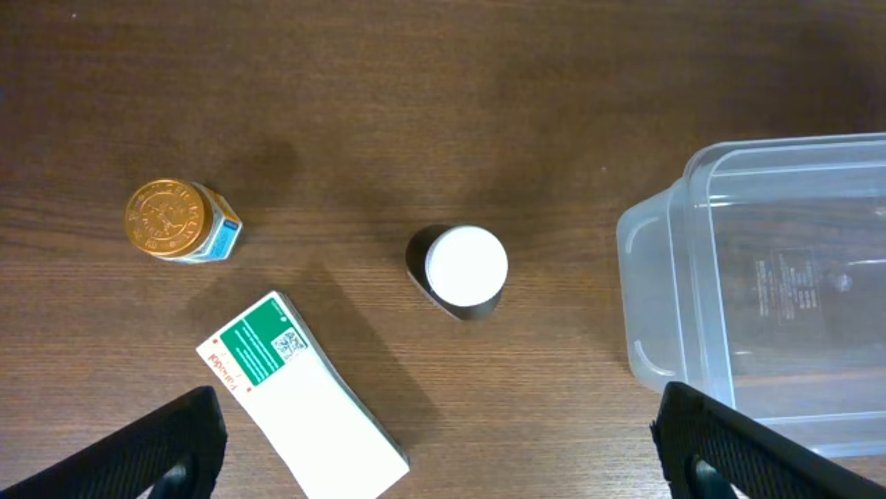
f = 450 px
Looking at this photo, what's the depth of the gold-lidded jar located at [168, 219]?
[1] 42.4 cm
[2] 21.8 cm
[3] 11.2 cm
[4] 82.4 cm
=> 2
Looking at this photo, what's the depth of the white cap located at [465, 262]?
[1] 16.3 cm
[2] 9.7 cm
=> 1
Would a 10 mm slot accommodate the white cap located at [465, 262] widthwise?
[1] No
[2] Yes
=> 1
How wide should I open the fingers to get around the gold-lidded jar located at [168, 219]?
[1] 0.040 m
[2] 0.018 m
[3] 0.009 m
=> 1
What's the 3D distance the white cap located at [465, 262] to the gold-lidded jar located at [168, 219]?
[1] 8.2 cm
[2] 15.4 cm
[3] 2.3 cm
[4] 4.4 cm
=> 2
